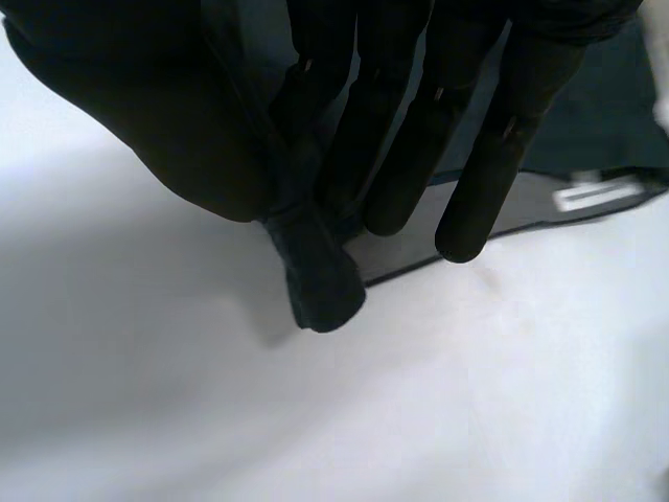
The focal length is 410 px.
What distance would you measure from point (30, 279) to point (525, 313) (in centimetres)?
26.9

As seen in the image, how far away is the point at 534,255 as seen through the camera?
289mm

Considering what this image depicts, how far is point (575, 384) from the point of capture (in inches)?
10.94

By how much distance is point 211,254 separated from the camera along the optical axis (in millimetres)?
181

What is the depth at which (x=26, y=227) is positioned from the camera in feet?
0.518

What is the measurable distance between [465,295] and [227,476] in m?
0.160

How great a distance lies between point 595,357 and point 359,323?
204 mm

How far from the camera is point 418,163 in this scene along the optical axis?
0.129 meters

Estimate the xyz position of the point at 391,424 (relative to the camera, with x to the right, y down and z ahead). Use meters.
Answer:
(0.030, 0.087, 0.203)

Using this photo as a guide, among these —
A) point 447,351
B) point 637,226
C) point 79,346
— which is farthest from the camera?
point 637,226

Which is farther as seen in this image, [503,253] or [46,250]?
[503,253]

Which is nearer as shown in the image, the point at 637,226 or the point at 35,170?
the point at 35,170

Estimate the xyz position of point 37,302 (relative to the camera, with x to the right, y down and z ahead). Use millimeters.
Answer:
(-112, 21, 156)

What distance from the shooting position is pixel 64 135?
16.7 cm

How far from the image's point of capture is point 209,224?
0.183m

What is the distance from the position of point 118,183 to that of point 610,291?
35.7 centimetres

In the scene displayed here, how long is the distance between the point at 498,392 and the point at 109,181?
0.233 m

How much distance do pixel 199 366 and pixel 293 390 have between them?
0.043 m

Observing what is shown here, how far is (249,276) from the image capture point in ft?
0.612

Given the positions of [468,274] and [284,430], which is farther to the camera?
[468,274]

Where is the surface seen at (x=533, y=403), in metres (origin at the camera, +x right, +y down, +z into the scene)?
(0.126, 0.097, 0.254)

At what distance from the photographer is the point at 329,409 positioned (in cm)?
19.0

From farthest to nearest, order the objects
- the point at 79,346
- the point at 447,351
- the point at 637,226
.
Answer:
the point at 637,226, the point at 447,351, the point at 79,346
